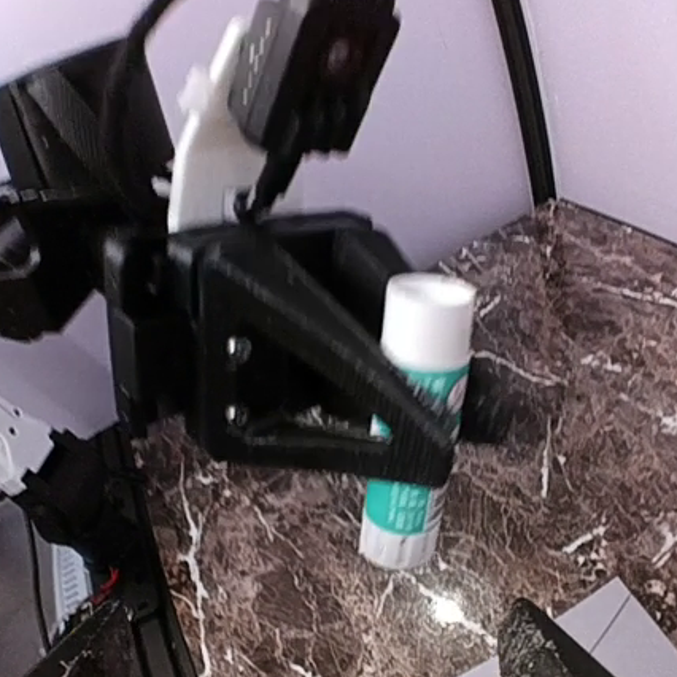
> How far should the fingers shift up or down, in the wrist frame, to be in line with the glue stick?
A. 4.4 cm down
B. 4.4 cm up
B
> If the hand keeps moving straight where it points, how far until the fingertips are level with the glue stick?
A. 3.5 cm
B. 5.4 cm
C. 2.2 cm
B
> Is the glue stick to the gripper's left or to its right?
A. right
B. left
A
